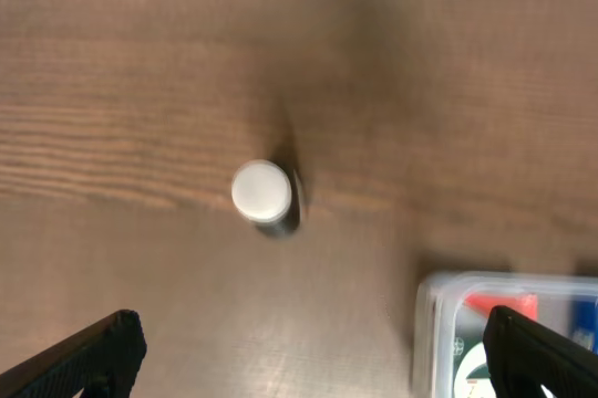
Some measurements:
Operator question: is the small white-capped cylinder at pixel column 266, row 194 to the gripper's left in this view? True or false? True.
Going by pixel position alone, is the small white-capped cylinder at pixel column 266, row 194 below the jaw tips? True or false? False.
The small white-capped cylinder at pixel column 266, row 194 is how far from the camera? Approximately 18.2 cm.
